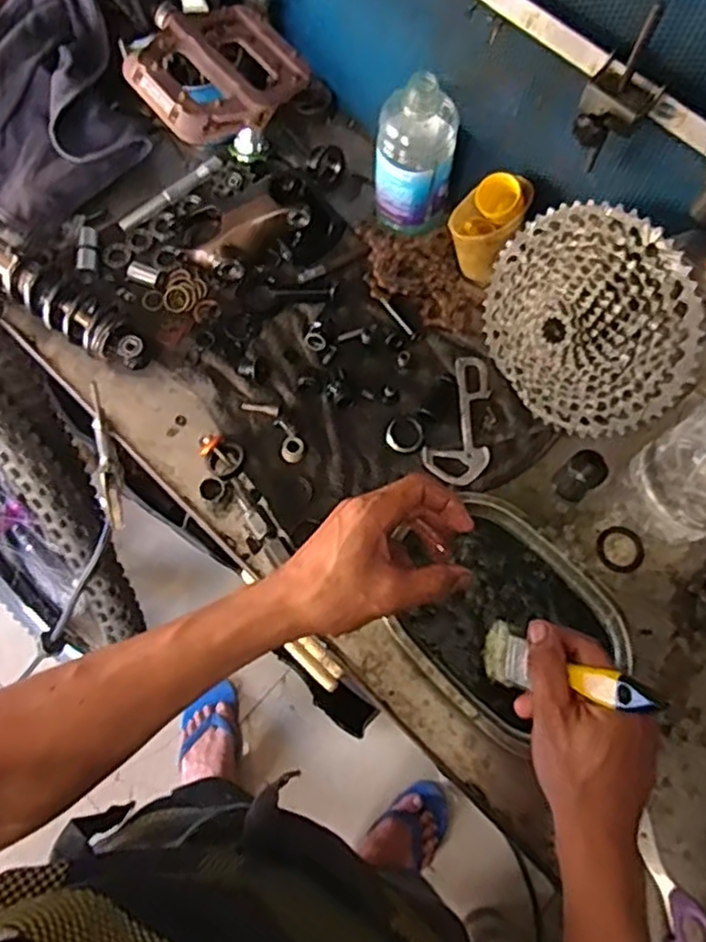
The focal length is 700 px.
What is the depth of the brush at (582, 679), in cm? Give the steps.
Opposite edges: (485, 635), (661, 710)
Physical span across the line of sight ≈ 13.3 cm
Apparent span = √((661 − 485)² + (710 − 635)²) = 191 px
Distance from the camera = focal length × physical span / apparent span = 700 × 13.3 / 191 = 48.7 cm
